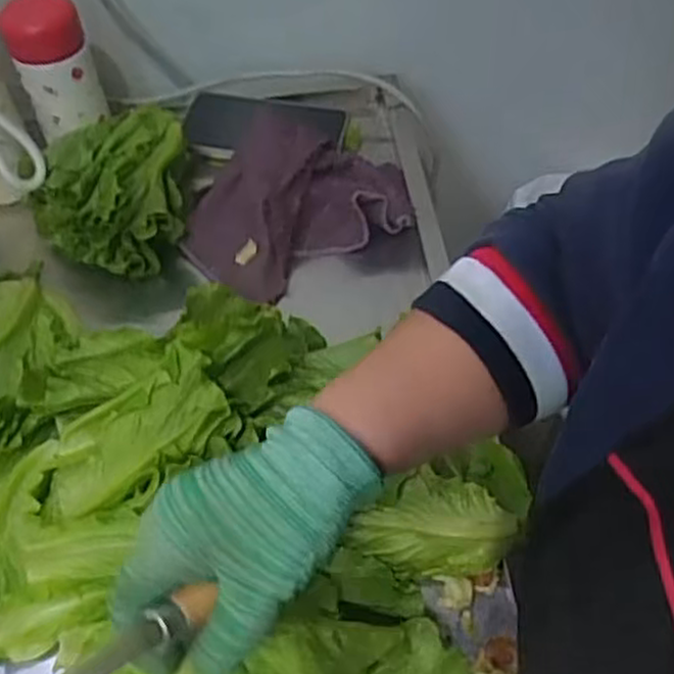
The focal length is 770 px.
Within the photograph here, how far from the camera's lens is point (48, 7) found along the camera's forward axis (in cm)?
68.8

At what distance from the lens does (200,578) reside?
1.014 feet

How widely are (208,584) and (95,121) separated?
1.854 feet

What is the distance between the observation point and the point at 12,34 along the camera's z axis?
0.69 m

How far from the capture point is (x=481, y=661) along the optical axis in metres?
0.47

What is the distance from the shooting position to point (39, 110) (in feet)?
2.42

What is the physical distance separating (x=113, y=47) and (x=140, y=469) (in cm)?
51.1

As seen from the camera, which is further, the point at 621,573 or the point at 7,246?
the point at 7,246

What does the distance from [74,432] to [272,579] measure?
0.26m

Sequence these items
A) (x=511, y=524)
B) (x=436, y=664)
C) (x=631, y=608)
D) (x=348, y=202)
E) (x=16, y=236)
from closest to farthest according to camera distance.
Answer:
(x=631, y=608) → (x=436, y=664) → (x=511, y=524) → (x=348, y=202) → (x=16, y=236)

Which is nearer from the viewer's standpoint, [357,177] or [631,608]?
[631,608]

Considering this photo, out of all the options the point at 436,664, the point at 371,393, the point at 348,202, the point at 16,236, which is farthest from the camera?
the point at 16,236

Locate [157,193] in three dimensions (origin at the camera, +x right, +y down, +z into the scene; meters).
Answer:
(-0.158, -0.127, 0.695)

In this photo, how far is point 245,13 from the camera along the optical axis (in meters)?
1.08

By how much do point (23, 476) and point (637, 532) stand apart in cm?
40.7

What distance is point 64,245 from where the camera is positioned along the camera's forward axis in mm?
692

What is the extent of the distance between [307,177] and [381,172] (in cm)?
6.8

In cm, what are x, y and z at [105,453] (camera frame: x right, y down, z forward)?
(-14.7, 7.5, 49.5)

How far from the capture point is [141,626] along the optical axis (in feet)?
0.99

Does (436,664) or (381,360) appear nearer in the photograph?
(381,360)

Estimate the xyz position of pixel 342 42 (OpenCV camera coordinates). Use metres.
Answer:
(0.009, -0.433, 1.156)

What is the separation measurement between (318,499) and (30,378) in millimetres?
309

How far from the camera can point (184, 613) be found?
0.999 ft
